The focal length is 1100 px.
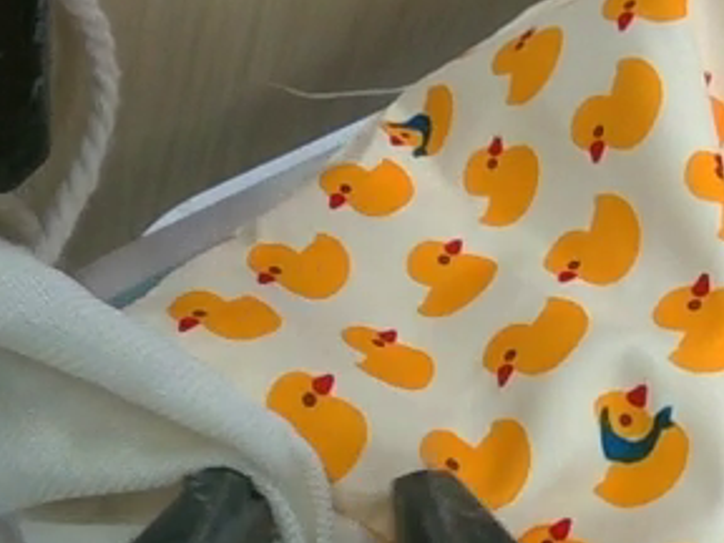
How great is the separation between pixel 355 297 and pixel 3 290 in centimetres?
5.7

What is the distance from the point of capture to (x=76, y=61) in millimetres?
188

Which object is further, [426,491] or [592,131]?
[592,131]

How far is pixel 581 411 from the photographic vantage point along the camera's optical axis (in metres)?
0.153

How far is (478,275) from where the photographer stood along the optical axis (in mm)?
173

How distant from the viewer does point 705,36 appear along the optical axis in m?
0.182

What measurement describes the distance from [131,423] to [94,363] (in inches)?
0.40

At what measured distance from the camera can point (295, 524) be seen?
0.139 m

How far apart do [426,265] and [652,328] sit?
0.038m

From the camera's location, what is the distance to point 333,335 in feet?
0.535

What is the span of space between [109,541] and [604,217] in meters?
0.088

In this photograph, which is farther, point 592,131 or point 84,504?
point 592,131

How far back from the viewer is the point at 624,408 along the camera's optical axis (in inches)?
6.02

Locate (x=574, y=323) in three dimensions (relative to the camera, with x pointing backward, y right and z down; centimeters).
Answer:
(-16.2, 3.1, 0.8)

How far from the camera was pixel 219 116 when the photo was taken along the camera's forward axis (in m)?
0.247

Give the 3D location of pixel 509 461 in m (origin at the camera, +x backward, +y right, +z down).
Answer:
(-0.152, 0.021, 0.027)

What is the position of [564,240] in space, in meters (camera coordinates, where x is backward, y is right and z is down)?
(-0.172, 0.032, -0.005)

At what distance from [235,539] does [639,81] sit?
0.325 ft

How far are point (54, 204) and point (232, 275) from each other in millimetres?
50

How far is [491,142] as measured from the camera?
0.187 meters
